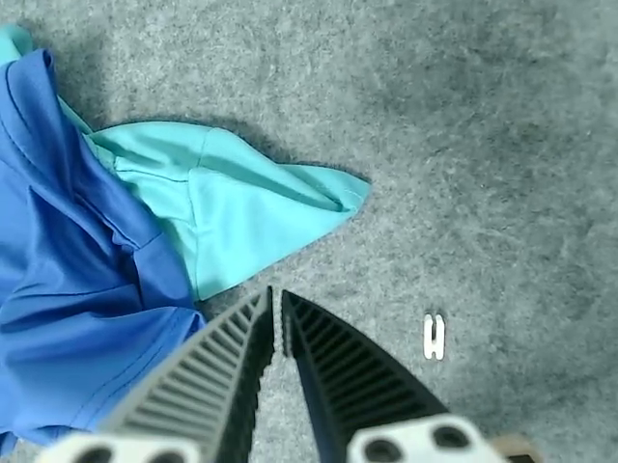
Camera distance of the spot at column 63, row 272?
It's about 0.194 meters away.
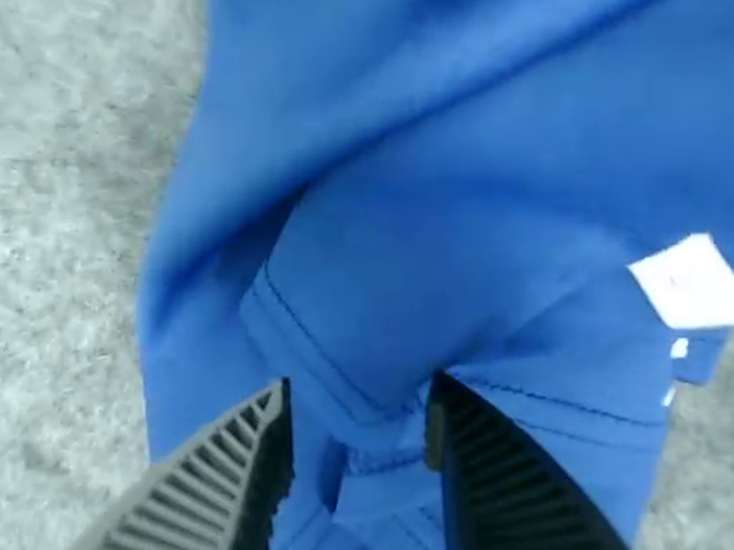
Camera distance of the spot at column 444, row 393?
It's about 0.123 meters away.
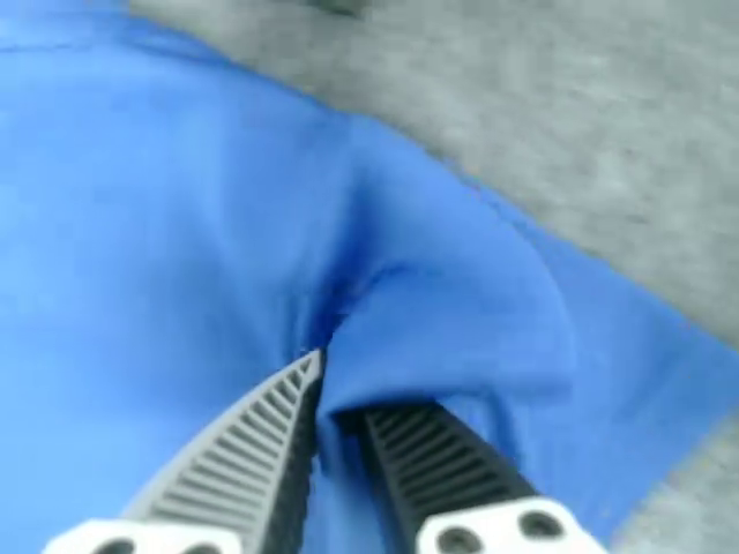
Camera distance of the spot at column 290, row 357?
It's about 0.144 meters away.
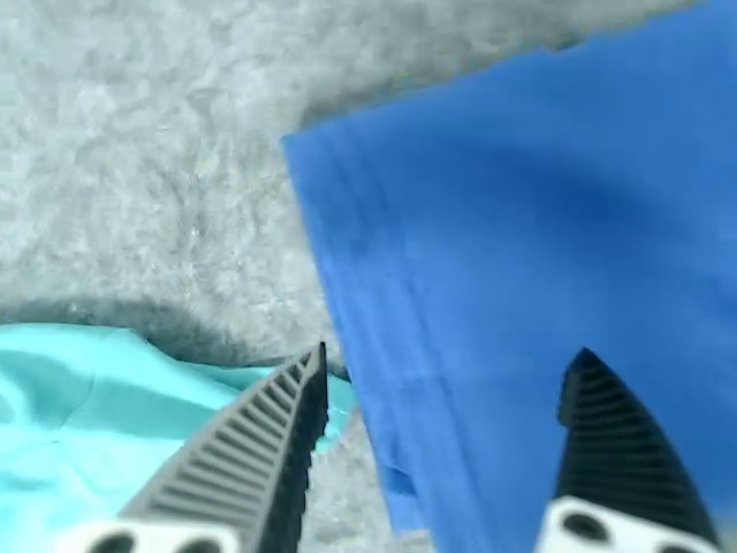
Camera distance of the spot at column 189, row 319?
It's about 0.180 meters away.
